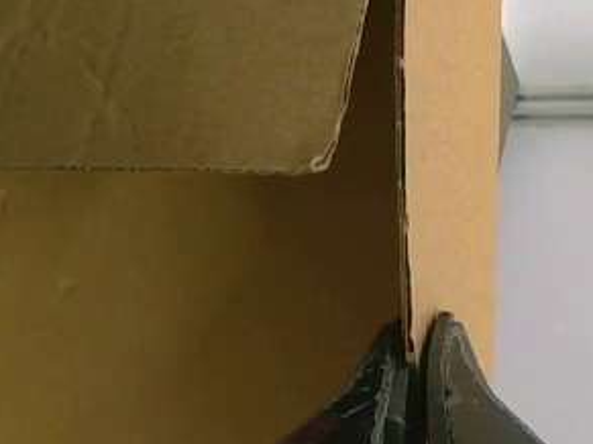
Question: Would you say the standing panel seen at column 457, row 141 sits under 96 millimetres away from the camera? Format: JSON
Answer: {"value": false}

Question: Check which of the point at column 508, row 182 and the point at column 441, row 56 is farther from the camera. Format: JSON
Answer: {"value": "point at column 508, row 182"}

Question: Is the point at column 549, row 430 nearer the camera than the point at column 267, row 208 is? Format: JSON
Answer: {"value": false}

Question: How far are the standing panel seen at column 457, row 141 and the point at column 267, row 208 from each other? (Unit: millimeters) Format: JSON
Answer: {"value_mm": 66}

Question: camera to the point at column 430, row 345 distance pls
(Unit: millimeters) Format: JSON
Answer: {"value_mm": 128}

